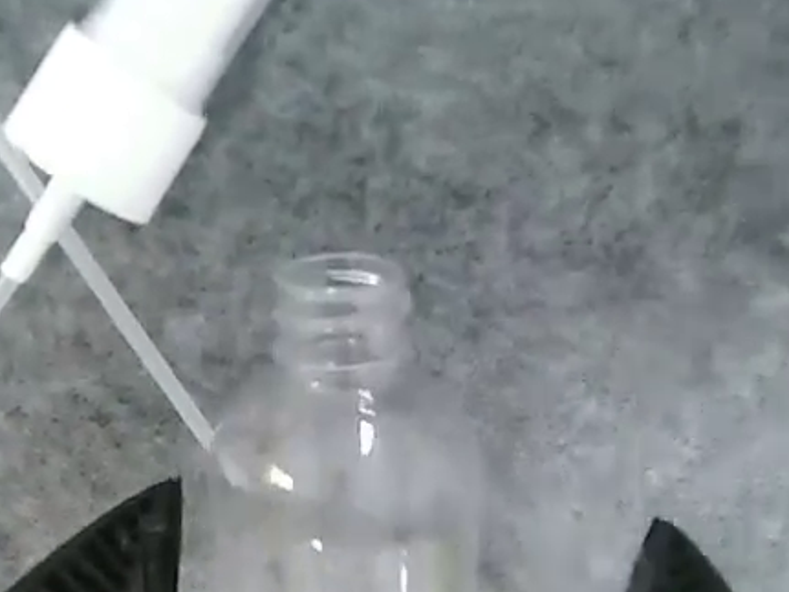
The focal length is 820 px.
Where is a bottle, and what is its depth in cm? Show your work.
Position in the image: (343, 484)
Endpoints: (209, 536), (476, 536)
Span in pixels = 476 - 209 = 267 px
True span ~ 5.2 cm
Distance = focal length * true span / span in pixels = 820 * 5.2 / 267 = 16.0 cm
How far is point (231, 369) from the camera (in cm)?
14.5
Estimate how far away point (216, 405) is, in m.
0.148
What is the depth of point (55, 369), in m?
0.145
